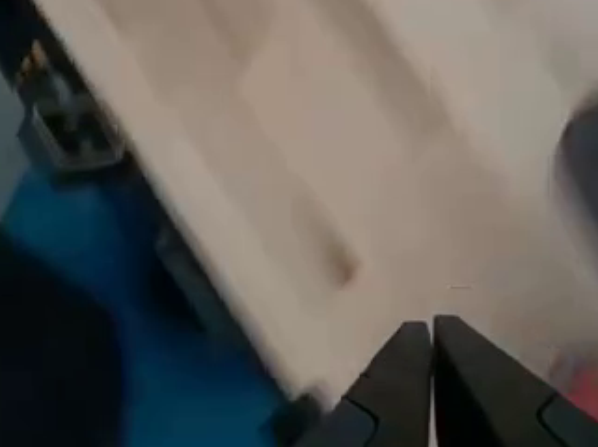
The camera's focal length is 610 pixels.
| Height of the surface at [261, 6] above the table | 0.0 centimetres. |
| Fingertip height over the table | 17.9 centimetres. |
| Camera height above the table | 27.3 centimetres. |
